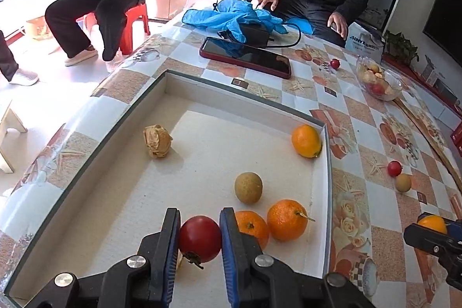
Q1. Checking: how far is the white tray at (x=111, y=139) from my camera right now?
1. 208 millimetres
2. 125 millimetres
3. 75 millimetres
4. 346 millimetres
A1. 1

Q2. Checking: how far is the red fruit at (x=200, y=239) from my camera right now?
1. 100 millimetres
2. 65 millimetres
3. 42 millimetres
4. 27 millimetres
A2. 1

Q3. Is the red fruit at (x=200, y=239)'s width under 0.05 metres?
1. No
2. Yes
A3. 2

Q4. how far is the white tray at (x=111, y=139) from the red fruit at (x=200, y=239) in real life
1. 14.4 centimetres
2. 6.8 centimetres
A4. 1

